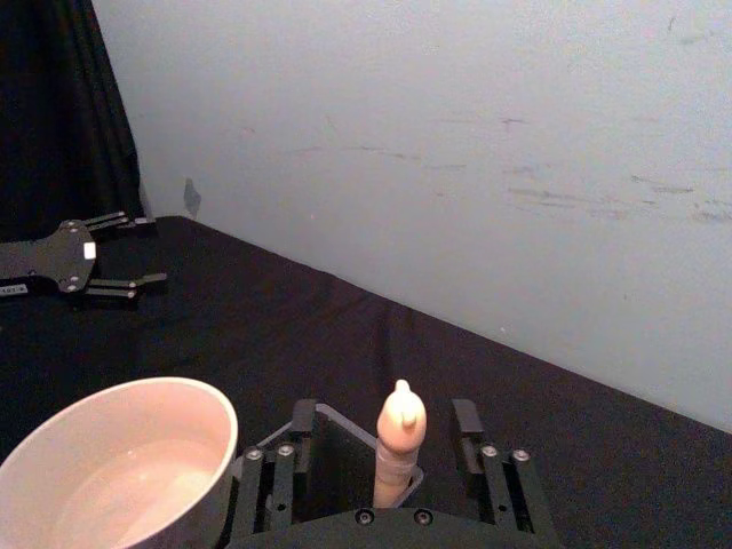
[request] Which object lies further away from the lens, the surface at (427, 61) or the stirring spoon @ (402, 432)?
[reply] Looks like the surface at (427, 61).
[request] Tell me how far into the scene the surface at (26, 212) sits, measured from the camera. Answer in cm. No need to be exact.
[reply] It's roughly 88 centimetres from the lens.
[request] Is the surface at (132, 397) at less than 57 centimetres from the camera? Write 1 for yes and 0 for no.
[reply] 1
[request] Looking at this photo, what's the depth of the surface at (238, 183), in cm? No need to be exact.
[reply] Maybe 71 centimetres.
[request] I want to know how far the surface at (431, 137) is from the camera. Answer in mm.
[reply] Maybe 442 millimetres.
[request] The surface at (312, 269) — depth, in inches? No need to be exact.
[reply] 25 inches.
